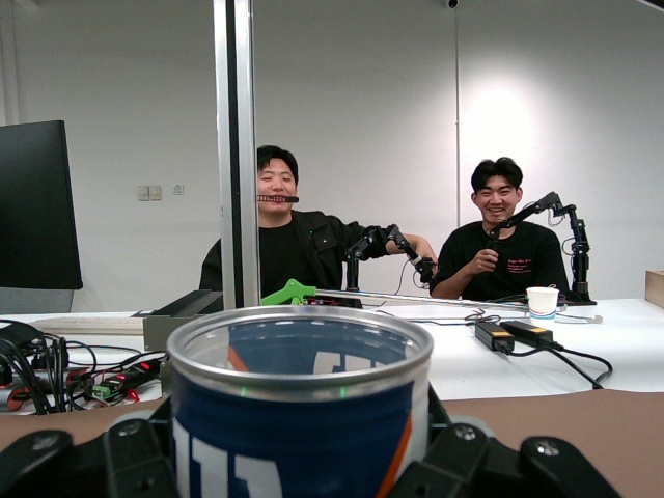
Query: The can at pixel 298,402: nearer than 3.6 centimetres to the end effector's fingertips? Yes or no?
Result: no
